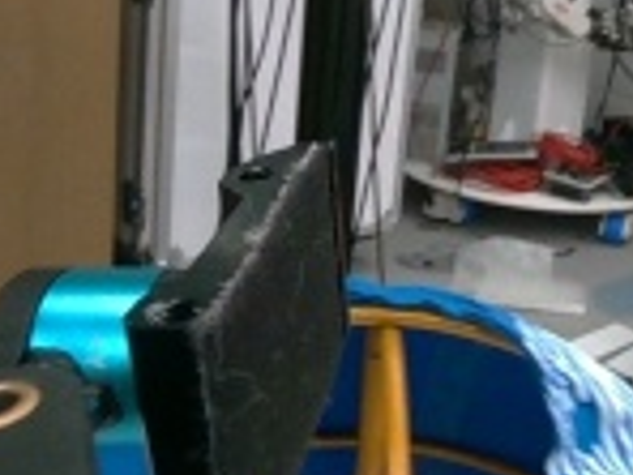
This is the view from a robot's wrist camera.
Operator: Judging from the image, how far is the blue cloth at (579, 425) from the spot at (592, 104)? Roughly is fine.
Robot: 363 cm
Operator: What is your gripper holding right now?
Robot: Nothing that can be seen.
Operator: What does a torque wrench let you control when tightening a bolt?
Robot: How much torque is applied.
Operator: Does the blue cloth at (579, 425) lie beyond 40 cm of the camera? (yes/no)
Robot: no
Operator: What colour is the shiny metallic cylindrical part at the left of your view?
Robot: Bright turquoise blue.
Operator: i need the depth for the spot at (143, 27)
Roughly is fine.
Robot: 208 cm
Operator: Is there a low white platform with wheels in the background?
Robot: Yes, a low white platform on wheels is in the background.
